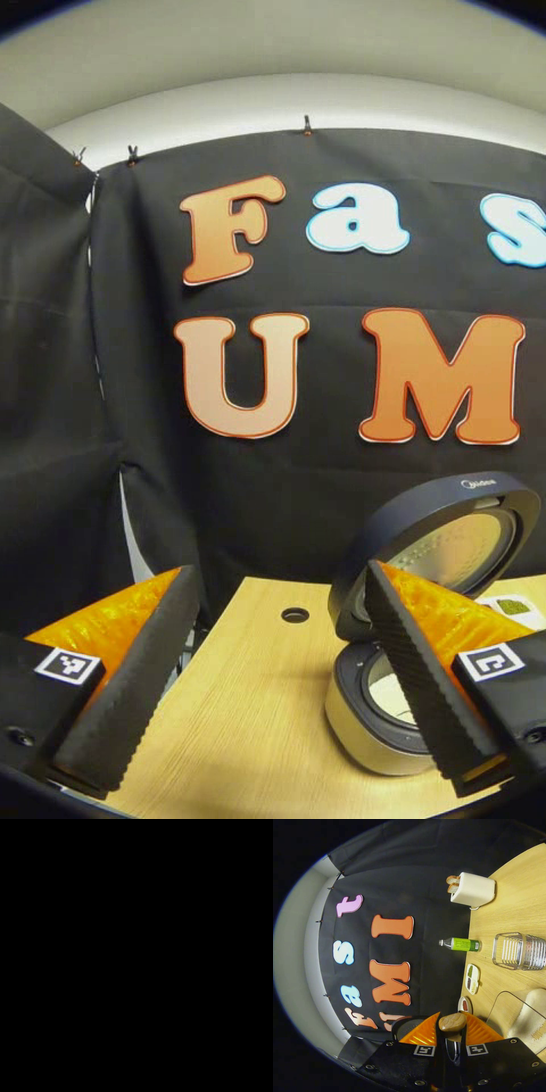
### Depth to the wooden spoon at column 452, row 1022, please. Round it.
10 centimetres

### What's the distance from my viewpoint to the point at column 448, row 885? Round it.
69 centimetres

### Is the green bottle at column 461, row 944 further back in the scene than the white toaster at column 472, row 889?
yes

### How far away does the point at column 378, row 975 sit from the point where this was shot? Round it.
87 centimetres

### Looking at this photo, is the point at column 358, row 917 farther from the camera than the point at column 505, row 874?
yes

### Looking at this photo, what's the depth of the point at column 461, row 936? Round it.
75 centimetres

